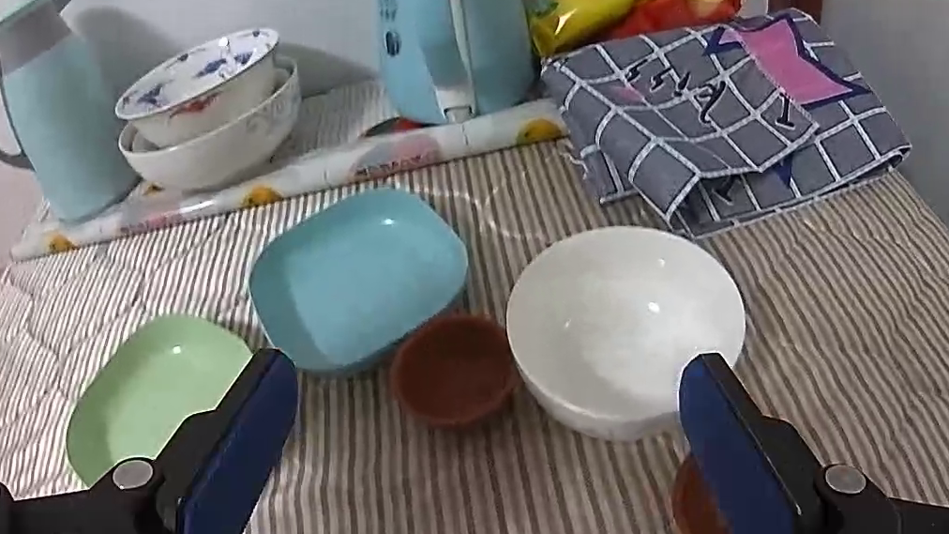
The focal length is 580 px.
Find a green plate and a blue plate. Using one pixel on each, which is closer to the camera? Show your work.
Green plate: pixel (177, 368), depth ≈ 35.1 cm
Blue plate: pixel (370, 267), depth ≈ 40.8 cm
Compare the depths: 35.1 < 40.8
Answer: green plate
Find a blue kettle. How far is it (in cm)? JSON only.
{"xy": [454, 33], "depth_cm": 41.8}
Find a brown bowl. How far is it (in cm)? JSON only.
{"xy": [693, 508], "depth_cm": 23.4}
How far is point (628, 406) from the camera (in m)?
0.293
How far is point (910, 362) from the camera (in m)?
0.284
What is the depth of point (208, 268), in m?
0.440
